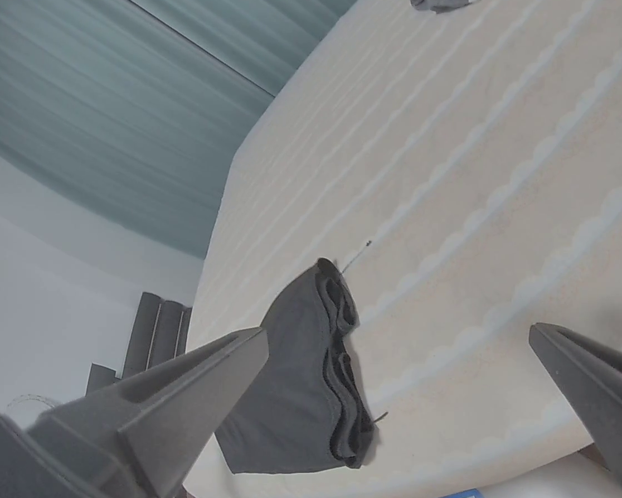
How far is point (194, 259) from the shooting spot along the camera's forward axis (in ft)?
8.679

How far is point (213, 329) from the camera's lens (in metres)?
0.705

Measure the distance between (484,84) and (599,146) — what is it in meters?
0.159

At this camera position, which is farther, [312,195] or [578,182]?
[312,195]

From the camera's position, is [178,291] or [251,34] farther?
[178,291]

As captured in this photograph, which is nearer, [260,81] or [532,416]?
[532,416]

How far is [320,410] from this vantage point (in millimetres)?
291

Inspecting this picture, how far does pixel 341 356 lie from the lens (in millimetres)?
290

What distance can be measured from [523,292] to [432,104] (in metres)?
0.256

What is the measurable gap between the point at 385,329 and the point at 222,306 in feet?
1.719

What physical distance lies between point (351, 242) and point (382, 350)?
14.1cm

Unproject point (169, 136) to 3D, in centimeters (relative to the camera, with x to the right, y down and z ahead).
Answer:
(-95.2, -67.4, 177.4)

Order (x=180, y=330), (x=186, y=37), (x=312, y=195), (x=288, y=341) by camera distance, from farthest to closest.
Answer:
(x=180, y=330), (x=186, y=37), (x=312, y=195), (x=288, y=341)

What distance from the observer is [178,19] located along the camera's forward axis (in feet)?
4.069

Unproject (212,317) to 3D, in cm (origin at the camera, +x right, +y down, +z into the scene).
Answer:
(-25.0, 17.3, 74.9)

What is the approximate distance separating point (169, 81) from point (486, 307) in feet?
6.297

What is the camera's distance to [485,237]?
0.667ft

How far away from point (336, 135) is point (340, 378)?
408 millimetres

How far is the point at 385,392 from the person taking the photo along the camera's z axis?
242 mm

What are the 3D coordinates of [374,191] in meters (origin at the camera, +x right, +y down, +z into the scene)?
(0.078, -0.072, 0.353)

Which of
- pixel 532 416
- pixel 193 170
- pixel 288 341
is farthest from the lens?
pixel 193 170

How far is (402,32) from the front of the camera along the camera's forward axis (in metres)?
0.453

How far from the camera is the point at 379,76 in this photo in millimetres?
459
